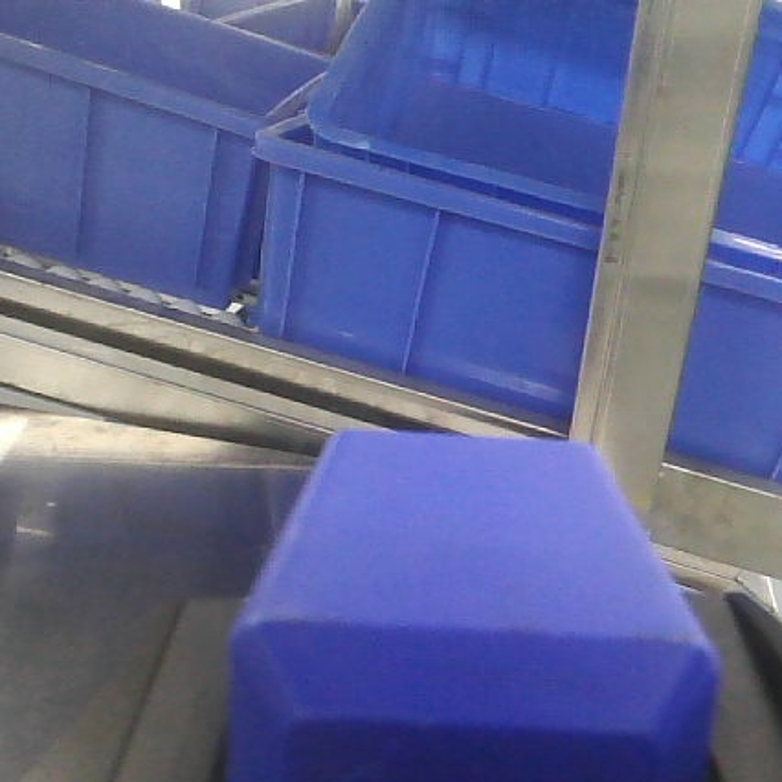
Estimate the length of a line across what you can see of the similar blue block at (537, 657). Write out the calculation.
Actual span ≈ 3.9 cm
Opposite edges: (232, 657), (714, 657)
Span in pixels = 714 − 232 = 482 px
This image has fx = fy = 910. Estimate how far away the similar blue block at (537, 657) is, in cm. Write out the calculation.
Distance from the camera = focal length × actual span ÷ span in pixels = 910 × 3.9 ÷ 482 = 7.4 cm
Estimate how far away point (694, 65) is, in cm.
50.1
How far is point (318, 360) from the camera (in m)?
0.679
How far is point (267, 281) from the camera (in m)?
0.686
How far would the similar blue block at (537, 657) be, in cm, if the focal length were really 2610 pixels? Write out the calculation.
Distance from the camera = focal length × actual span ÷ span in pixels = 2610 × 3.9 ÷ 482 = 21.1 cm
